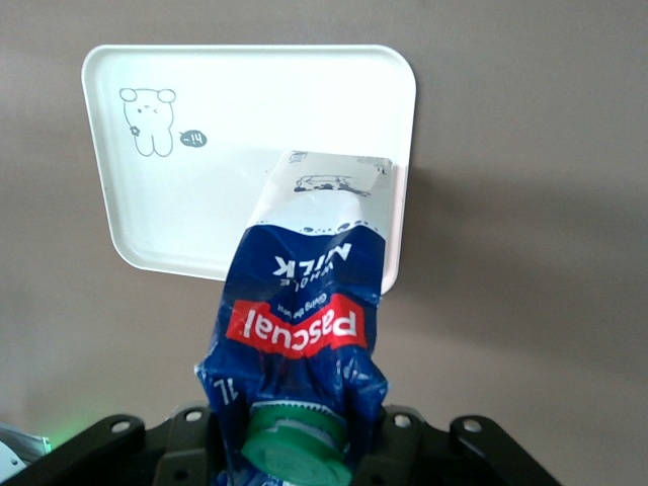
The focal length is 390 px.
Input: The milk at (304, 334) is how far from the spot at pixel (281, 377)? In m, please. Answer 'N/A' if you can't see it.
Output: 0.016 metres.
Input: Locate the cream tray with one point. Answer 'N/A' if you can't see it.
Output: (223, 152)
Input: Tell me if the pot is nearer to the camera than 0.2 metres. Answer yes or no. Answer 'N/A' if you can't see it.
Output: N/A
